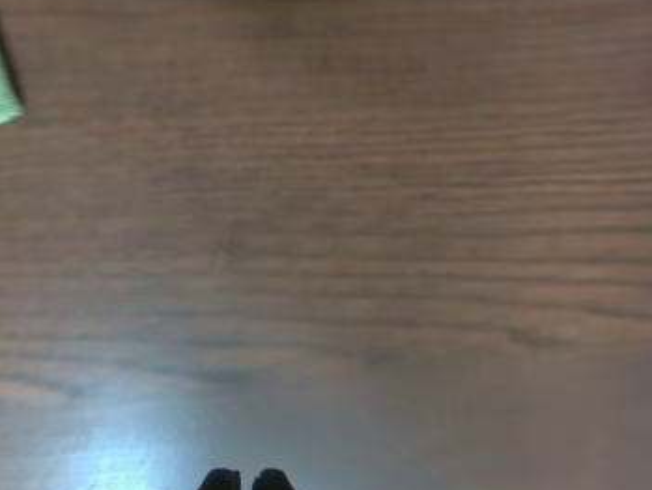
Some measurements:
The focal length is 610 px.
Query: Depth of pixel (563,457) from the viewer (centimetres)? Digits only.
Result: 35.2
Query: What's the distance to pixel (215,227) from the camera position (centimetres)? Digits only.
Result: 31.1
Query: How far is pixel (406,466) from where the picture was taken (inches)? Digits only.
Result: 13.2
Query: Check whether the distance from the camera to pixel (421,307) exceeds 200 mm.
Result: yes
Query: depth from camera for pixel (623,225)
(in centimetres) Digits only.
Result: 35.1
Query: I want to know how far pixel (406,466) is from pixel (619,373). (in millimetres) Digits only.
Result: 129
